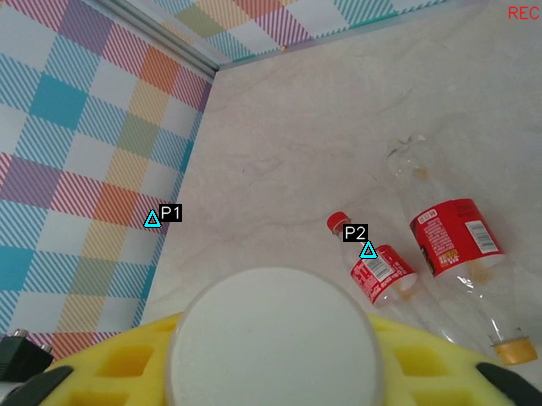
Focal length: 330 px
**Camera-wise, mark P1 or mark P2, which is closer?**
Mark P2

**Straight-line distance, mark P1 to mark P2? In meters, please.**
Around 0.586 meters

